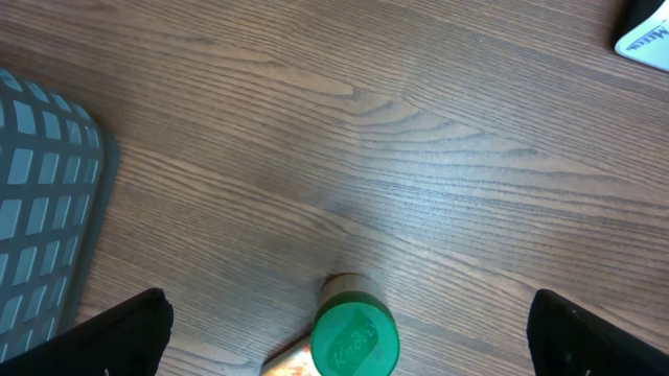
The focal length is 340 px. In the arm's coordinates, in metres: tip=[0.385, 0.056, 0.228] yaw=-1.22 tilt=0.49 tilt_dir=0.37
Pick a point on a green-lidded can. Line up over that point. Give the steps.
Green-lidded can: at (353, 334)
Spot straight below the gripper: (336, 231)
Gap right in the image ≈ 0.013 m
Gap up in the image ≈ -0.066 m
Image right, in the arm's axes = (cos(yaw), sin(yaw)) = (cos(-1.22), sin(-1.22)) = (0.344, -0.939)
Image up, in the arm's axes = (-sin(yaw), cos(yaw)) = (0.939, 0.344)
Move = gap right × image right + gap up × image up = 0.013 × (0.344, -0.939) + (-0.066) × (0.939, 0.344) = (-0.058, -0.035) m
Target = tip + move = (0.385, 0.056) + (-0.058, -0.035) = (0.327, 0.021) m
Distance to move = √((-0.058)² + (-0.035)²) = 0.068 m
Already lined up (within 0.02 m)? 0.068 ≥ 0.02, so no
